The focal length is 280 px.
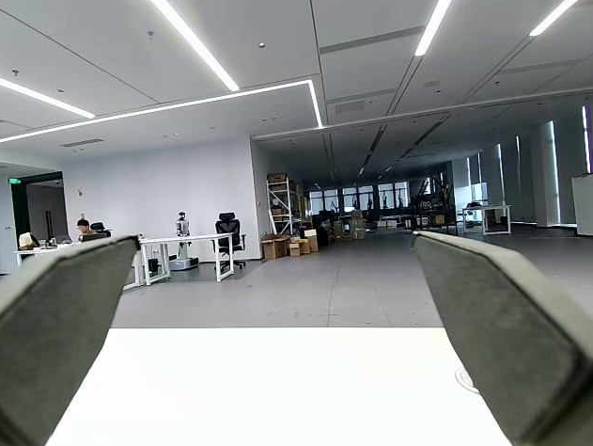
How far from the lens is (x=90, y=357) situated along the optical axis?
0.231 ft

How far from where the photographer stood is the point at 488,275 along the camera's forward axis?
0.200 feet

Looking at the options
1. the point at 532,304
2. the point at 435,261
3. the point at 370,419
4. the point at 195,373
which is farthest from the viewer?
the point at 195,373

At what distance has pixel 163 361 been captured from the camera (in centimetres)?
45.0

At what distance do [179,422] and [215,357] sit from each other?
0.490 ft

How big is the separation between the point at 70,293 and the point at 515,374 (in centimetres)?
9.5

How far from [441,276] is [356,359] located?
0.382 meters

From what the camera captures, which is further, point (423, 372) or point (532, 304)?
point (423, 372)

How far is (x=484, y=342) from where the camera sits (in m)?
0.063

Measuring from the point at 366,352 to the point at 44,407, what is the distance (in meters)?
0.437

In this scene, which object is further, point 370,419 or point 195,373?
point 195,373

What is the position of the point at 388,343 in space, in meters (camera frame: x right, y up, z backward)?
(0.148, -0.194, -0.449)

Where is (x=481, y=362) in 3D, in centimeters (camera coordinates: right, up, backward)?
(4.2, -3.2, -6.3)

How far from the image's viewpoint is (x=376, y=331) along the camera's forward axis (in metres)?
0.493

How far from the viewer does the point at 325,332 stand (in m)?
0.508

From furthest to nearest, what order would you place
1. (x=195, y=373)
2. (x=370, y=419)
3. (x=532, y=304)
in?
(x=195, y=373) → (x=370, y=419) → (x=532, y=304)

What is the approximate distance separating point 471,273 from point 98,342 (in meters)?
0.096

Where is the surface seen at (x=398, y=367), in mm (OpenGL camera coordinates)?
(142, -200, -385)

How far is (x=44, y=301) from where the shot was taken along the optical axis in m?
0.057

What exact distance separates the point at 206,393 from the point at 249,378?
59 millimetres

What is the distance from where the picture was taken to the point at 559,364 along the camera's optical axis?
4.4cm

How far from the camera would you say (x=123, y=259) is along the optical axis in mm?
86
